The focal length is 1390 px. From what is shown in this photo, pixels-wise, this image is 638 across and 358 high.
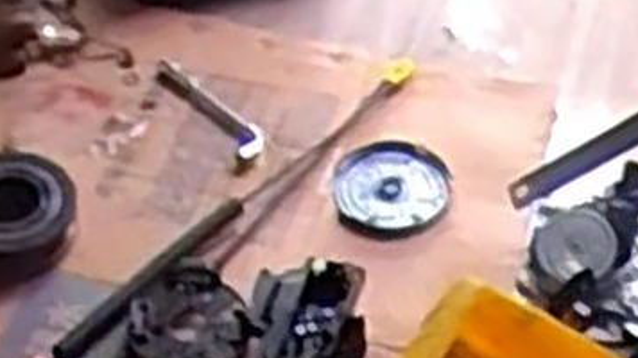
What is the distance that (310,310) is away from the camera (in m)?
0.995

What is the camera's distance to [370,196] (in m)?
1.161

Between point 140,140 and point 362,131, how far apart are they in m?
0.198

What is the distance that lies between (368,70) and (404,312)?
0.269m

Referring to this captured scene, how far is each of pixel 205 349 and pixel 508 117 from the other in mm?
389

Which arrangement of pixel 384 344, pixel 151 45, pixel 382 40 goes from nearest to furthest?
pixel 384 344 < pixel 151 45 < pixel 382 40

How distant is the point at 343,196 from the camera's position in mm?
1145

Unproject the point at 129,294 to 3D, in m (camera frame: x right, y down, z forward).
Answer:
(-0.141, 0.086, 1.050)

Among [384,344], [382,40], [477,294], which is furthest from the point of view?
[382,40]

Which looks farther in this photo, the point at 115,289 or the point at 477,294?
the point at 115,289

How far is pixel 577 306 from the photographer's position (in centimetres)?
108.5

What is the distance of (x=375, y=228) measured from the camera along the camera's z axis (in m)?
1.146

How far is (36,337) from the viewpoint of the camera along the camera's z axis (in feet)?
3.360

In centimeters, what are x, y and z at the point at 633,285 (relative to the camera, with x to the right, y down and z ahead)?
(25.7, 8.7, 112.7)

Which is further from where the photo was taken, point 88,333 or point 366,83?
point 366,83

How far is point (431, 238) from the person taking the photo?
113.1 centimetres

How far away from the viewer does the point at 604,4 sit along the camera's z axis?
1445mm

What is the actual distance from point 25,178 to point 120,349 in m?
0.157

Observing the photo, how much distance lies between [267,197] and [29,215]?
0.639 feet

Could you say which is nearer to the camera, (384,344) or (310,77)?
(384,344)

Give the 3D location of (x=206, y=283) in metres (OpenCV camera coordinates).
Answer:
(-0.084, 0.079, 1.049)

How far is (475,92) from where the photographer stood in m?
1.249

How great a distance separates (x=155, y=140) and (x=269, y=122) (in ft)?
0.394
